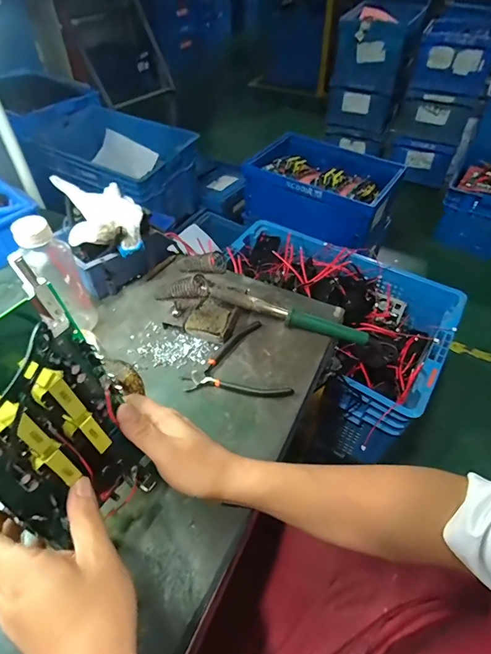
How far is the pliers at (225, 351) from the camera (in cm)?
53.4
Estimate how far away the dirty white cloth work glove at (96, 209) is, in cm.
59.2
